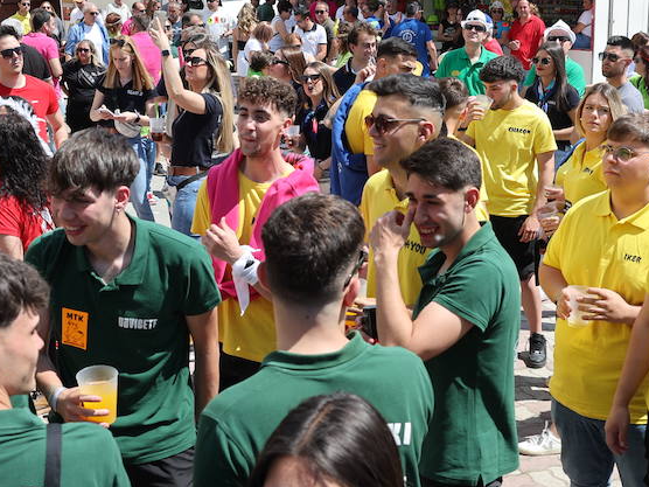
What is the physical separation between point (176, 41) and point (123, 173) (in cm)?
1496

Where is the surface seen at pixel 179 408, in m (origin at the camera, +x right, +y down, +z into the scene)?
(-0.50, 0.57, 3.61)

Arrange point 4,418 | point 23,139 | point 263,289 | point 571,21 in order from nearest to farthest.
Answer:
point 4,418 < point 263,289 < point 23,139 < point 571,21

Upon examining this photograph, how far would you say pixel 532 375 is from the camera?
22.1 ft

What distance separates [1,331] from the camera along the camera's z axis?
239cm

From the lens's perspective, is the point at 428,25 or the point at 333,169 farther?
the point at 428,25

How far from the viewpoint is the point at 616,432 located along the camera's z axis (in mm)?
3843

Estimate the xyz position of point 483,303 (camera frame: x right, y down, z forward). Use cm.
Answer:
(48, 18, 321)

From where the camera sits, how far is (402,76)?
5048 millimetres

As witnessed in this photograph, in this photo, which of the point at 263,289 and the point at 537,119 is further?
the point at 537,119

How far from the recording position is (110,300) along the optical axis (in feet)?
11.5

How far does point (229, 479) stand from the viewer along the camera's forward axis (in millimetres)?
2424

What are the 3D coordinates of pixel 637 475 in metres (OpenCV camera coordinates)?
(1.16, 0.86, 3.91)

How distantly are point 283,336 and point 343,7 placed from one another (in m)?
17.6

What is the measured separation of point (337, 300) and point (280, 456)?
0.69 meters

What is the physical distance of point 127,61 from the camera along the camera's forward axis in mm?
8659

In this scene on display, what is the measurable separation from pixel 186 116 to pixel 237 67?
816cm

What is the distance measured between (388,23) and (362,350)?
50.6ft

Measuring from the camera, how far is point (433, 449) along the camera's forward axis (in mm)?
3312

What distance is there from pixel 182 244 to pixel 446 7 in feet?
57.5

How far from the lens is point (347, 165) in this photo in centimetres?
755

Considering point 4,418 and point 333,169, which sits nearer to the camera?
point 4,418

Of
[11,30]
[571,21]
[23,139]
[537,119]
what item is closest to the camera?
[23,139]
